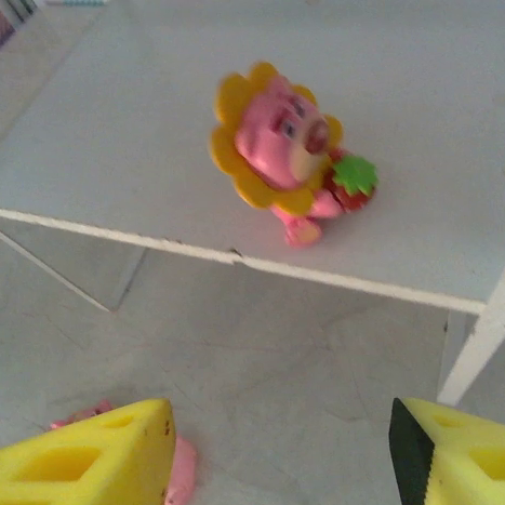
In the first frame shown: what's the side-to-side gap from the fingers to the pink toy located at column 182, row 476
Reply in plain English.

6.4 cm to the left, roughly.

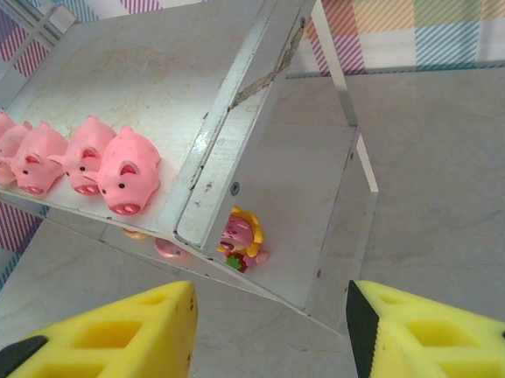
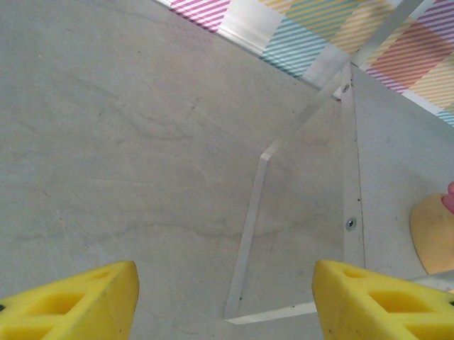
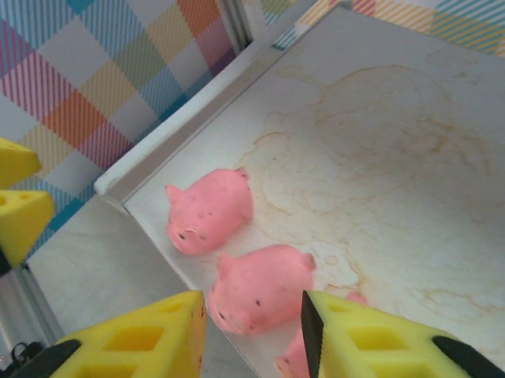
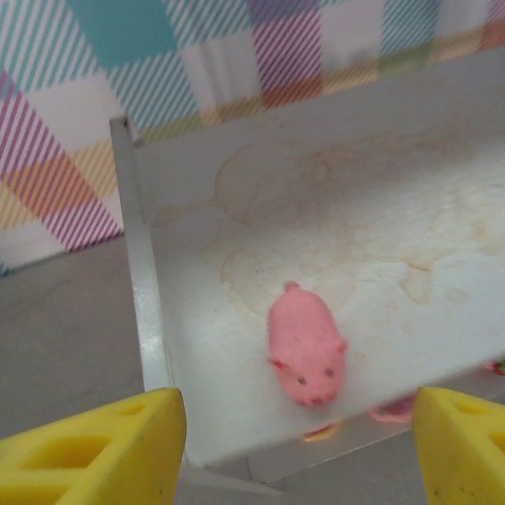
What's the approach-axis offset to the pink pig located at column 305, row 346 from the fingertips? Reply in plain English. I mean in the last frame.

Around 6.3 cm to go.

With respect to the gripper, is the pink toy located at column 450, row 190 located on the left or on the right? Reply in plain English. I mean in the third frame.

Right for the pink toy located at column 450, row 190.

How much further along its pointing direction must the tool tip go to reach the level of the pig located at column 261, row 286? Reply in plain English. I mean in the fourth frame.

Approx. 2.1 cm.

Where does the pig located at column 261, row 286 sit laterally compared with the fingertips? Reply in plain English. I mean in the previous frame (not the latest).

Roughly 0.3 cm to the right for the pig located at column 261, row 286.

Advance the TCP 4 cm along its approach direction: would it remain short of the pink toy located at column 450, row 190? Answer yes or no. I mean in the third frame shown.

yes

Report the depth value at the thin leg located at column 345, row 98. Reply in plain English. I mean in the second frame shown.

I'd estimate 34.0 cm.

